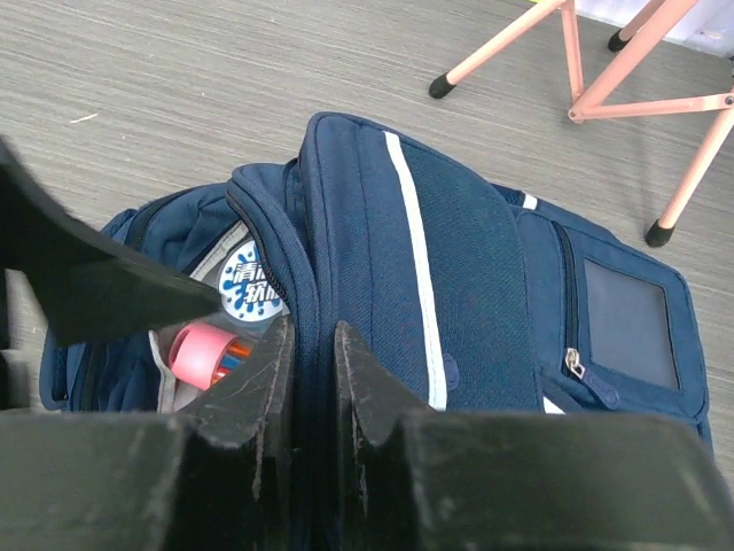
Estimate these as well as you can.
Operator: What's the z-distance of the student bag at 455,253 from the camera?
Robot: 8.0 inches
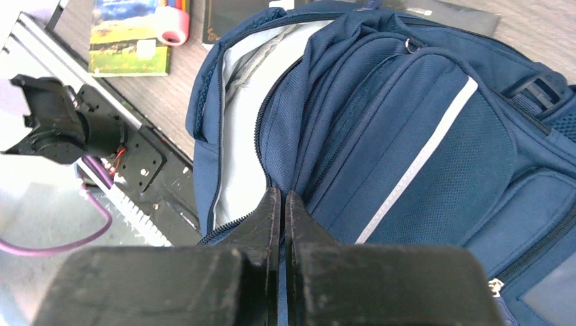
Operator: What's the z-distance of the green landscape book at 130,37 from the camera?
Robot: 17.2 inches
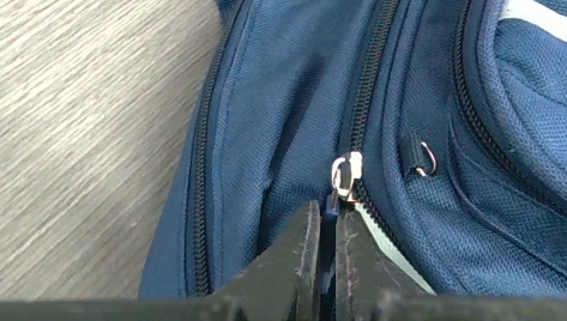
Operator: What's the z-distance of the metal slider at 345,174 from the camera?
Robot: 5.4 inches
